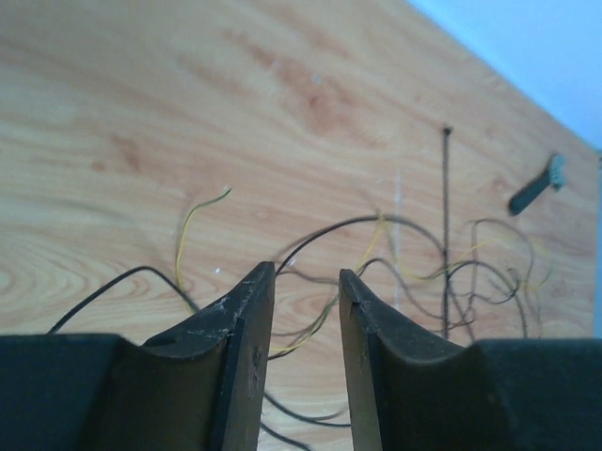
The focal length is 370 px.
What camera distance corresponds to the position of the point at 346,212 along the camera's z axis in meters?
0.338

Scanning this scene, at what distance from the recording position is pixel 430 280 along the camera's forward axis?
0.405 m

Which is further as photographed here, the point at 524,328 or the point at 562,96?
the point at 562,96

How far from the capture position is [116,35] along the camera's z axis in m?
0.231

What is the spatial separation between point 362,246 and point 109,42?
0.253 meters

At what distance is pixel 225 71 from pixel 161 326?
189mm

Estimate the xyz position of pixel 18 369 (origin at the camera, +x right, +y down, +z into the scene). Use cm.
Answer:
(-2.5, 1.2, 3.2)

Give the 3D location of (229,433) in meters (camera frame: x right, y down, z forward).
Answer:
(-0.017, 0.044, 0.077)

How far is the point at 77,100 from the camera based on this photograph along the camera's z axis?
0.219 meters

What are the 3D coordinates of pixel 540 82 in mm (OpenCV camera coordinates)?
(346, -218, 538)

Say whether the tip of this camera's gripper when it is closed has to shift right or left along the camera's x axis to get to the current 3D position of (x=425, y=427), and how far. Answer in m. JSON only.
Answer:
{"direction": "right", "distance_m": 0.018}

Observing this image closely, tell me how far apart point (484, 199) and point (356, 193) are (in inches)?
8.75

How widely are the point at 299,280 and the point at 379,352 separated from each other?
9.34 inches

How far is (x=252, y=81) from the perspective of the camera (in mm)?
286

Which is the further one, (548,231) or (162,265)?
(548,231)

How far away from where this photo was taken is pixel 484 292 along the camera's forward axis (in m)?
0.468

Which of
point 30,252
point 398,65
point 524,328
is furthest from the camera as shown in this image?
point 524,328

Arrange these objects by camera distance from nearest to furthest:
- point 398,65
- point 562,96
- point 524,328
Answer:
point 398,65
point 524,328
point 562,96

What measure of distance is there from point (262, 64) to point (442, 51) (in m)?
0.249

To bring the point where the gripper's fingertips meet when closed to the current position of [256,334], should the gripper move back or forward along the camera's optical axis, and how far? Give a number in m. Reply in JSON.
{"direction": "back", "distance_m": 0.039}

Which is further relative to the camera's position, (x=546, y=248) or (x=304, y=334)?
(x=546, y=248)

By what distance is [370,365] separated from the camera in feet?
0.260

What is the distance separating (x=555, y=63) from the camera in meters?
0.495

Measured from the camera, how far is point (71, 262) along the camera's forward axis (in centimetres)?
21.6

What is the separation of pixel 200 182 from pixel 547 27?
0.456 meters

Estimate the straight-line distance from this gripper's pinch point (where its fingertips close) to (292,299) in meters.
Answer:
0.159

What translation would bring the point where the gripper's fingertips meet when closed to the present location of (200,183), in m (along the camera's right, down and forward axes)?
(-0.075, -0.051, 0.112)
